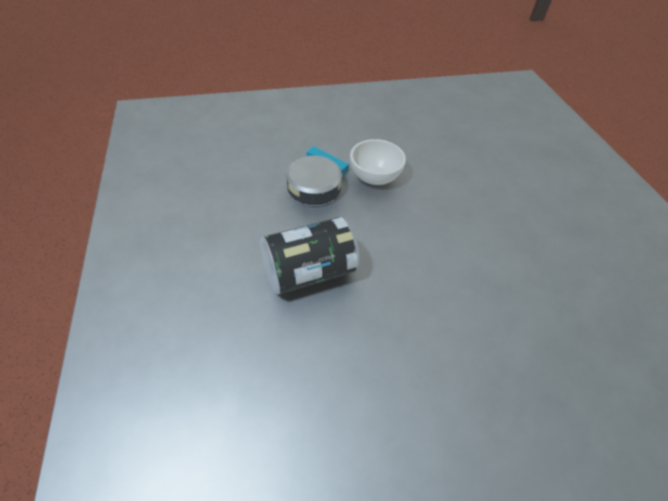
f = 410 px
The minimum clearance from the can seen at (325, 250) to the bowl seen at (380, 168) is 11.6 cm.
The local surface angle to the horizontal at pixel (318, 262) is 55 degrees.
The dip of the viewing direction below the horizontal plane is 51 degrees.
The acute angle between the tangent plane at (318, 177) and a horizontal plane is 0 degrees.
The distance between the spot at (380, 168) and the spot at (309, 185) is 14.5 cm.
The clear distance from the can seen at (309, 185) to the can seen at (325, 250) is 7.2 cm.
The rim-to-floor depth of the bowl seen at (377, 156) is 3.7 cm.
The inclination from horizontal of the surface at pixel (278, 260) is 32 degrees.
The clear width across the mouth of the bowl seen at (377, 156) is 8.0 cm.
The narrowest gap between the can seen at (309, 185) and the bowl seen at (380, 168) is 2.0 cm.
